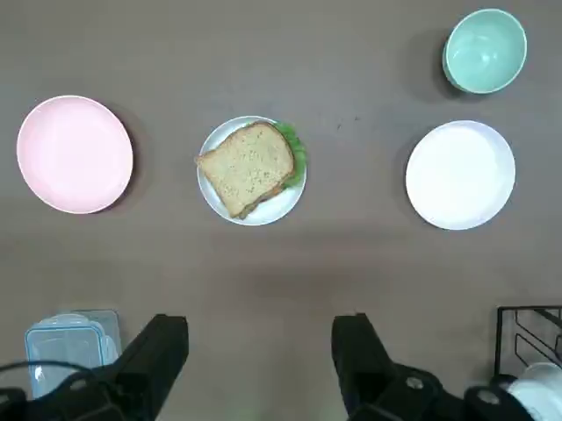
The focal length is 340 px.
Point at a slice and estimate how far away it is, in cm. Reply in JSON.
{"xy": [248, 168], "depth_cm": 52.7}
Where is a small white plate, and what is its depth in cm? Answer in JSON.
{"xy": [461, 166], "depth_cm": 57.8}
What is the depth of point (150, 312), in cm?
63.6
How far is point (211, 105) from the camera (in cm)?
57.8
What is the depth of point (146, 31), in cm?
56.1
